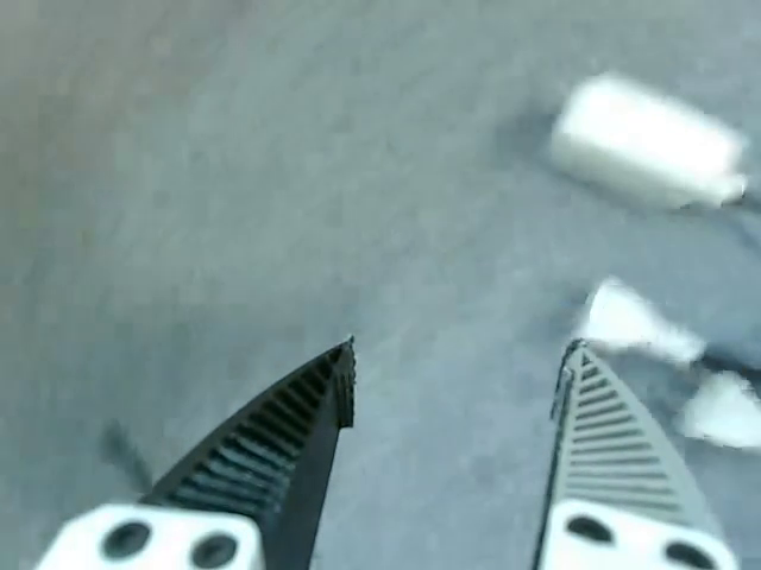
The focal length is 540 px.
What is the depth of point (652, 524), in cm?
7.4
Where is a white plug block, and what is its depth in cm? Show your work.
Pixel: (624, 137)
Endpoints: (561, 113), (746, 182)
Apparent span = √((746 - 561)² + (182 - 113)²) = 197 px
True span ≈ 6.7 cm
Distance = focal length × true span / apparent span = 540 × 6.7 / 197 = 18.4 cm
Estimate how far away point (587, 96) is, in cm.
19.3
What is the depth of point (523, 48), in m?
0.200
